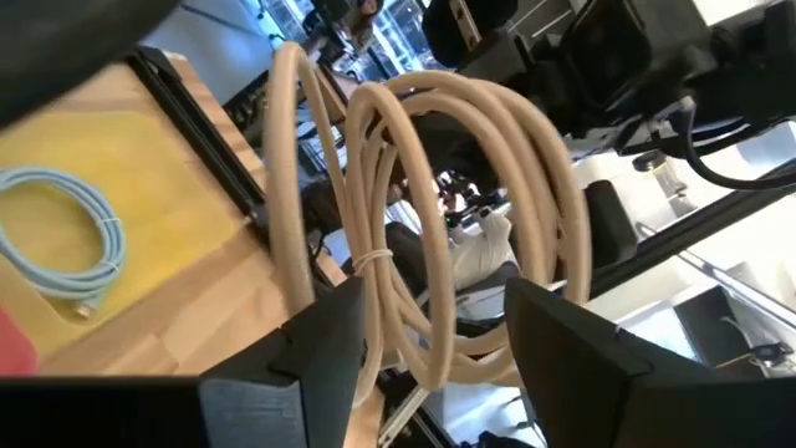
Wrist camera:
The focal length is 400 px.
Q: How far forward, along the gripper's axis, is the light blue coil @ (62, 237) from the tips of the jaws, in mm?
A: ~264 mm.
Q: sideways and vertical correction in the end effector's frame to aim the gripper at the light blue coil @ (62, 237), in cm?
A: Left by 34.0 cm, then down by 8.5 cm.
